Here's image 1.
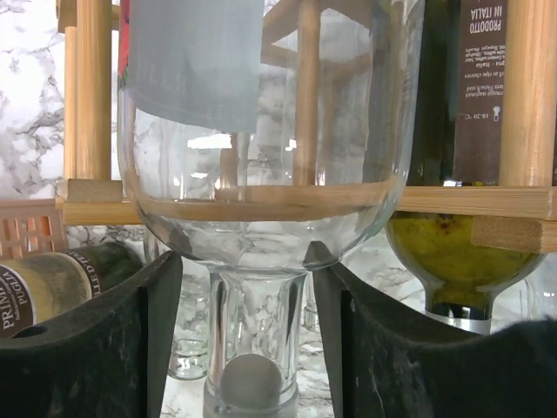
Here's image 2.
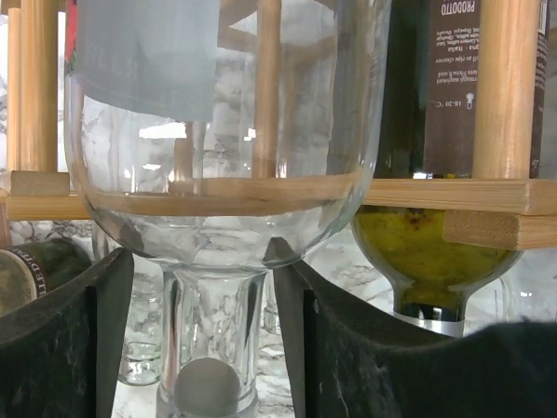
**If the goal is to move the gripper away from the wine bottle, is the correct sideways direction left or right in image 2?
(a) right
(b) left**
b

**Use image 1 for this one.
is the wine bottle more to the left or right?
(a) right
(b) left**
a

